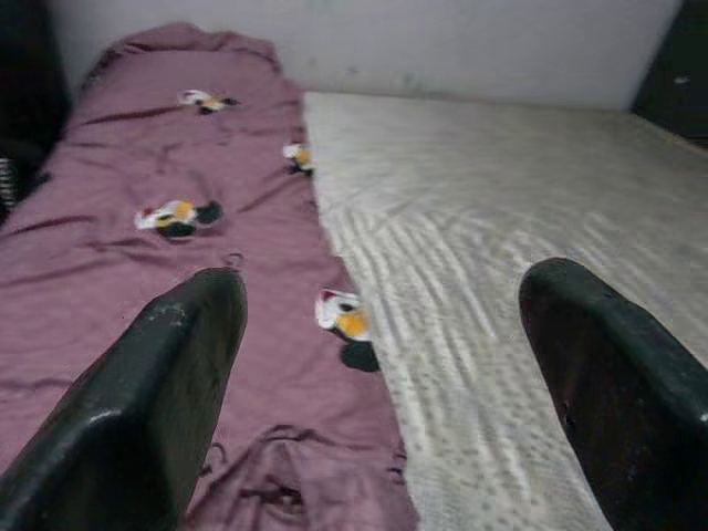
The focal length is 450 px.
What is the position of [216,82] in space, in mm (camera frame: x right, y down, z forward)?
(-348, -451, 1107)

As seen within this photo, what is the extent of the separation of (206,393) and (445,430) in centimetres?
44.6

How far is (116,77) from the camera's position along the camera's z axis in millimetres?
1032

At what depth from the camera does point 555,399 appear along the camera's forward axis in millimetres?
87

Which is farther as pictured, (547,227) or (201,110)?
(201,110)

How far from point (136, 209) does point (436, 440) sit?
0.555 meters

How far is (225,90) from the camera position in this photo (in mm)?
1103

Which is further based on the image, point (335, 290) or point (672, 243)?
point (672, 243)

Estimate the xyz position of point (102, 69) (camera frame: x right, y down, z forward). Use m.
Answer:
(-0.637, -0.491, 1.122)

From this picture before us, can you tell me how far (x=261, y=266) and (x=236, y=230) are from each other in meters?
0.097

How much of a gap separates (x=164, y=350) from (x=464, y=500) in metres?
0.434

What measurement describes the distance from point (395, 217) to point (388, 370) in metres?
0.354

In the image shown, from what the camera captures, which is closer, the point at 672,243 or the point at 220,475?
the point at 220,475

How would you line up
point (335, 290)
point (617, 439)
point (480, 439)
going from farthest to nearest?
point (335, 290) > point (480, 439) > point (617, 439)

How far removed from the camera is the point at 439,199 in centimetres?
89.8

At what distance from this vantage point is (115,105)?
0.955 m

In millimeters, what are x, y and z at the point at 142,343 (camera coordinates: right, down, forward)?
(-32, 11, 67)

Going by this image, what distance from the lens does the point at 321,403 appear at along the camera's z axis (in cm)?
46.3

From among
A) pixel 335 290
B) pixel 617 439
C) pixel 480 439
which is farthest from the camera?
pixel 335 290

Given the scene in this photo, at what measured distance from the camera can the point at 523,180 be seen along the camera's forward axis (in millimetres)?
1028

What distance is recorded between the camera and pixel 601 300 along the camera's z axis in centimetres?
7.6

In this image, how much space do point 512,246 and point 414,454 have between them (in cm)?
45.6

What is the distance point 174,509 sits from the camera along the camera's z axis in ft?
0.231
